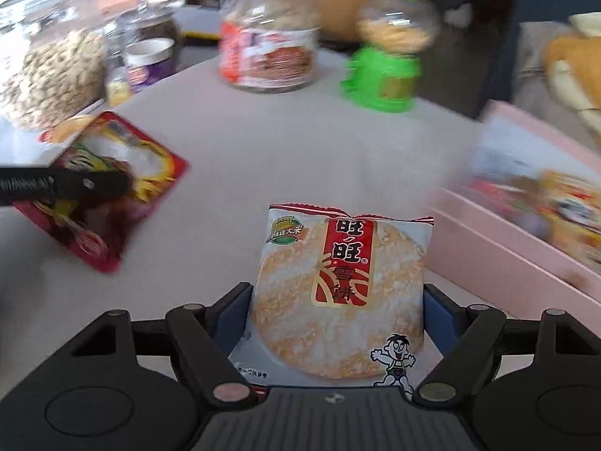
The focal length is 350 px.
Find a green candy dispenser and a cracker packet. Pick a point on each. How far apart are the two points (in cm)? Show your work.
Green candy dispenser: pixel (398, 22), depth ≈ 34.4 cm
Cracker packet: pixel (336, 310), depth ≈ 10.7 cm
Gap in the image plane ≈ 24.6 cm
Depth gap = 34.4 − 10.7 = 23.7 cm
Distance = √(gap in the image plane² + depth gap²) = √(24.6² + 23.7²) = 34.2 cm
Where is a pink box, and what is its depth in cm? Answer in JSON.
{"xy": [476, 249], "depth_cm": 21.3}
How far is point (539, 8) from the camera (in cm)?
109.5
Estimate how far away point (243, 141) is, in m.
0.32
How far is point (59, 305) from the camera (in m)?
0.17
